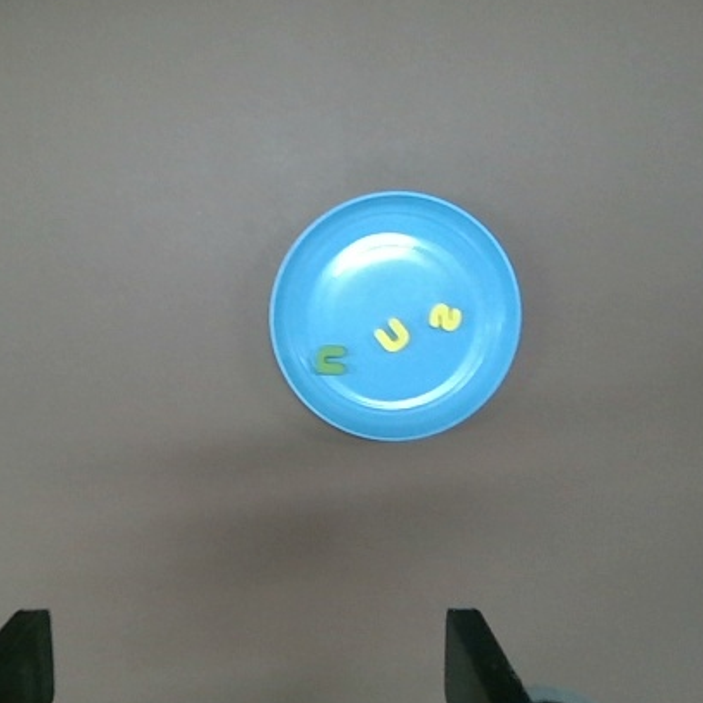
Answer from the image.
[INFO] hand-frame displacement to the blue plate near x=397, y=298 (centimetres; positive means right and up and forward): (9, 9, 39)
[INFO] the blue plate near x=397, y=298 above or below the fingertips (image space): above
